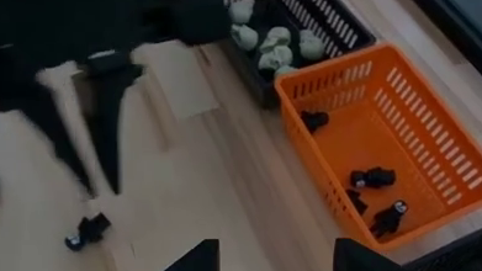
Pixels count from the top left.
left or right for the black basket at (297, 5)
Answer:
right
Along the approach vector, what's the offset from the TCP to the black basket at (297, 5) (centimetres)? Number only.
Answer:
34.9
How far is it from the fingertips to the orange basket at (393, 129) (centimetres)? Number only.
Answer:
28.4
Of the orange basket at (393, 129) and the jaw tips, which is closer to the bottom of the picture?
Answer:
the jaw tips
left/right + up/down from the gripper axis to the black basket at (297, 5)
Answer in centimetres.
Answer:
5.1 to the right; 8.7 up
